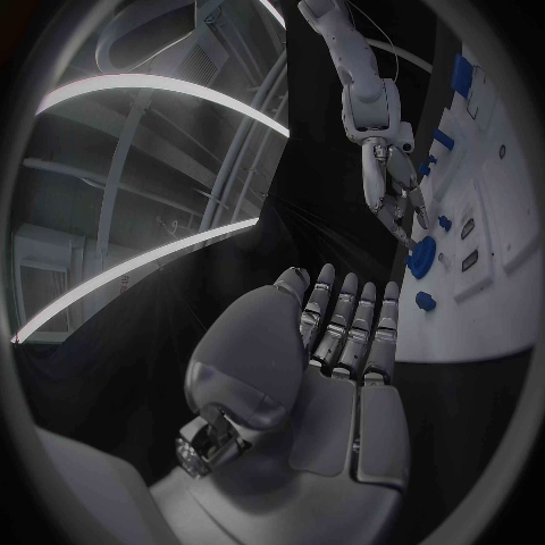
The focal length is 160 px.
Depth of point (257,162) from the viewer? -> 2752mm from the camera.
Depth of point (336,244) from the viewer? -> 1208mm from the camera.
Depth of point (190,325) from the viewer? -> 646mm from the camera.
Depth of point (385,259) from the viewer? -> 1041mm from the camera.
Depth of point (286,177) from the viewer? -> 1459mm from the camera.
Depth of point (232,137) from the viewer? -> 2205mm from the camera.
